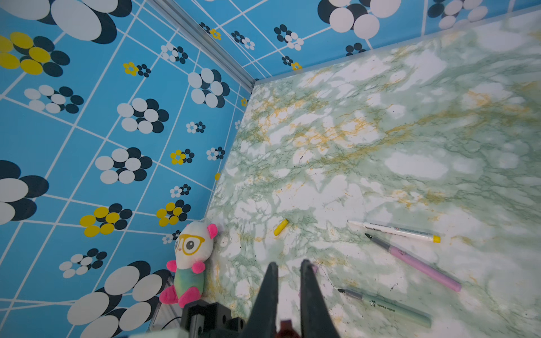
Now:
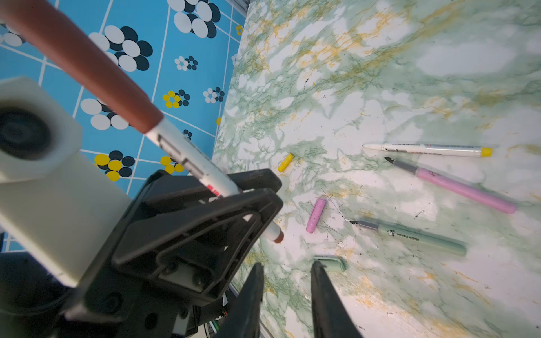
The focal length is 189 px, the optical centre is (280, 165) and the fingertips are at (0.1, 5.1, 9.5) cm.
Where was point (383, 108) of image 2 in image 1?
[362, 191]
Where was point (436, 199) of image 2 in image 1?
[406, 275]
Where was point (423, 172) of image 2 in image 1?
[394, 250]
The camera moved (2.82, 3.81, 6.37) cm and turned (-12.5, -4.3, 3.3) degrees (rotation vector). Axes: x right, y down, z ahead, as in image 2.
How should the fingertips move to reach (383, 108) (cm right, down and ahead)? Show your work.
Match in image 1: (362, 191)
Lens distortion: small, but non-square pixels can throw off triangulation
Estimated depth ~ 27.0 cm
Right of the camera ~ 14.6 cm
Down from the camera ~ -7.6 cm
From the fingertips = (right, down, depth) - fingertips = (14.6, -7.6, 27.0) - (0.1, 5.1, 9.5) = (14.5, -12.7, 17.5) cm
Between the fingers? no
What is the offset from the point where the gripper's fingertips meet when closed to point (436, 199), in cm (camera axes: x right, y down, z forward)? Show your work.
Match in image 1: (406, 275)
Lens distortion: small, but non-square pixels can throw off triangulation
Estimated depth ~ 21.6 cm
Right of the camera ~ 17.8 cm
Down from the camera ~ 3.7 cm
From the fingertips = (right, down, depth) - fingertips = (17.8, 3.7, 21.6) - (0.1, 5.1, 9.5) = (17.7, -1.4, 12.1) cm
Between the fingers? no
